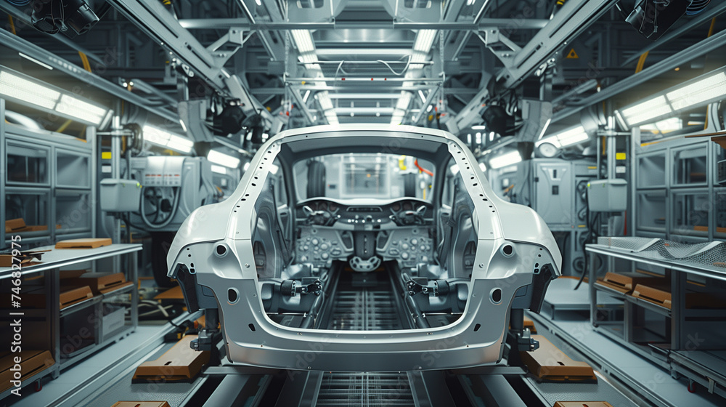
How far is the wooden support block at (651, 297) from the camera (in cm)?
327.0
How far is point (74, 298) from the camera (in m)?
3.254
